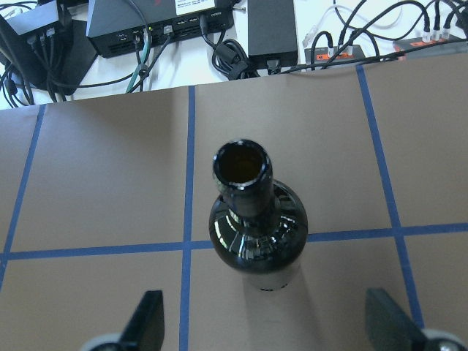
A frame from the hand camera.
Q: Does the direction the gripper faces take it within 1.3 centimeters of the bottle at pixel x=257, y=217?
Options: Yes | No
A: No
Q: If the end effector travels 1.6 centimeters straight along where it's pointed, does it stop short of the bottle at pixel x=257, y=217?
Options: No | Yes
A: Yes
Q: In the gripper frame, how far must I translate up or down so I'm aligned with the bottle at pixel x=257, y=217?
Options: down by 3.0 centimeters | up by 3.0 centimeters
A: up by 3.0 centimeters
